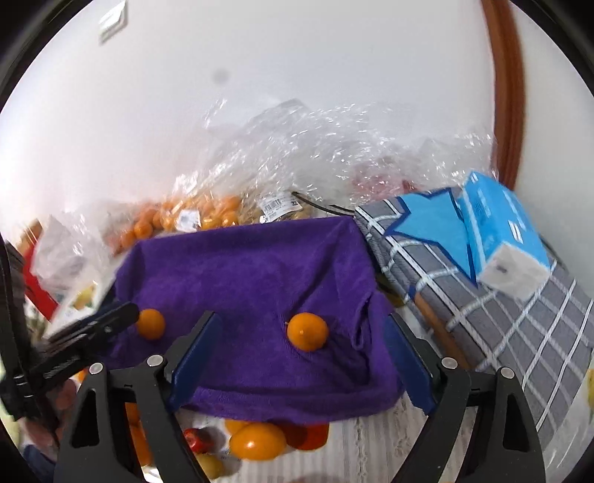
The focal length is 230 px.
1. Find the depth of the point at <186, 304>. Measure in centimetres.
23.6 cm
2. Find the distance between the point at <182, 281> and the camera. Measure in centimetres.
26.6 cm
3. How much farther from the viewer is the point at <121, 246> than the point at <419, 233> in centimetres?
11.6 cm
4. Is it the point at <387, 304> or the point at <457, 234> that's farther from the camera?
The point at <457, 234>
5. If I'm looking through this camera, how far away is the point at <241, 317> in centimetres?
21.5 cm
